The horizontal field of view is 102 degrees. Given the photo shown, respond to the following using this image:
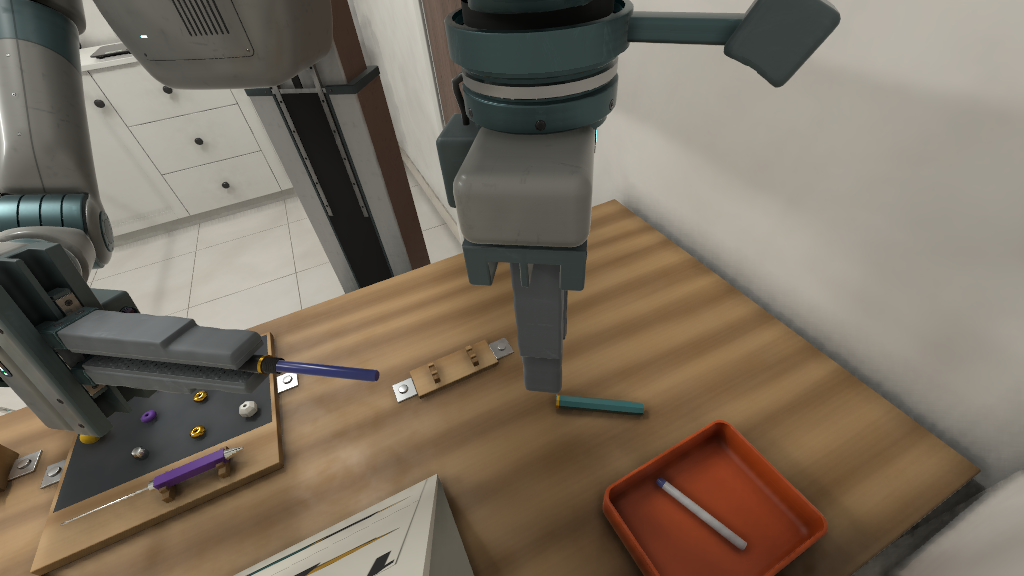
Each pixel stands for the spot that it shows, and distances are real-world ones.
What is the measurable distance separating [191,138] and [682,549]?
8.348 feet

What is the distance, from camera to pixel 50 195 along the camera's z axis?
1.790 ft

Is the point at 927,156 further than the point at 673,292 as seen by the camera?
No

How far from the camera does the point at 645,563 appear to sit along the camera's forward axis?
0.958 feet

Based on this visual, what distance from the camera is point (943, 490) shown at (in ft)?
1.099

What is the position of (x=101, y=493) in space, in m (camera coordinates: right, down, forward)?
(-0.368, 0.184, 0.375)

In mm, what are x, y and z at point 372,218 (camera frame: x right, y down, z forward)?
(-333, -166, 1000)

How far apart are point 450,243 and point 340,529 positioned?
1.735 meters

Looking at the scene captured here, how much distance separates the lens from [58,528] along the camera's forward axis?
0.356 meters

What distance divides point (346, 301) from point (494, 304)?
0.647 ft

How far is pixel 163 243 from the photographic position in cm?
215.8

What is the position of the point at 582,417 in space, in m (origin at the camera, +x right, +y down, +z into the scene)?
(0.068, 0.125, 0.405)

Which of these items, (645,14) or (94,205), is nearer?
(645,14)

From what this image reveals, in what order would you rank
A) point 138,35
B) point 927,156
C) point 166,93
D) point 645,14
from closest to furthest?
point 645,14 → point 927,156 → point 138,35 → point 166,93

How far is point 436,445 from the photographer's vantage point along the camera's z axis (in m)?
0.395

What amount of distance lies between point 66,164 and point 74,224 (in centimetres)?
8.8

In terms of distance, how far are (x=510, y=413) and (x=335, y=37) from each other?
73.4 centimetres

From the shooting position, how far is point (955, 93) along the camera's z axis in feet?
0.955

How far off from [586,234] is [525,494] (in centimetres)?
28.7

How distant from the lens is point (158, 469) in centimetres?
38.8

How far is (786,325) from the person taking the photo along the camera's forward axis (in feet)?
1.595

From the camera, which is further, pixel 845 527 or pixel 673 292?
pixel 673 292

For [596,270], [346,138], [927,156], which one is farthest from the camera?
[346,138]
